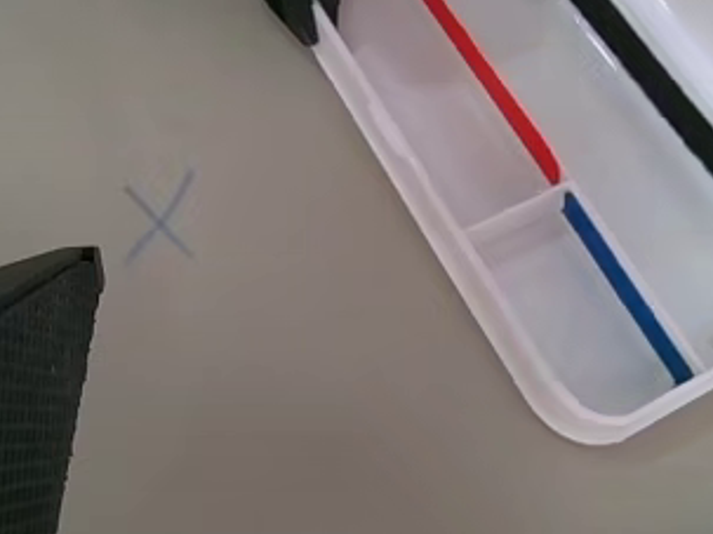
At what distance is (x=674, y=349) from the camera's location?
264 mm

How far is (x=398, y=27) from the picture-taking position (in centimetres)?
30.3

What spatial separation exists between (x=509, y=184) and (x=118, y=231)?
11.6 centimetres

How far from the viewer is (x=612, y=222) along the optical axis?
0.28 m

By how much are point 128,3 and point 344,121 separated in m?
0.08

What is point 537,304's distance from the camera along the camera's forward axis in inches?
10.49

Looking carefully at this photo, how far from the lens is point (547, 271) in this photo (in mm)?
272

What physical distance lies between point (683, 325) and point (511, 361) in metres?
0.06

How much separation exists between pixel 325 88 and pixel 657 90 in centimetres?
10.5

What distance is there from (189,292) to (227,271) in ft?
0.04

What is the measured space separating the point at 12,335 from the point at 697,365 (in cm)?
22.4

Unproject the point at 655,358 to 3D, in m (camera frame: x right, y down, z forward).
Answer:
(0.084, 0.025, 0.266)

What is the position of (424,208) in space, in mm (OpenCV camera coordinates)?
(19, -17, 270)

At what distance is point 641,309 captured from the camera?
0.878 feet

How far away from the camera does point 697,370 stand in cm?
26.4

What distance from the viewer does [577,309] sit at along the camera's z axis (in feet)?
0.88

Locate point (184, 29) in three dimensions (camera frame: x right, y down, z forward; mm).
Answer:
(-54, -75, 288)

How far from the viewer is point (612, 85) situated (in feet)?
1.01
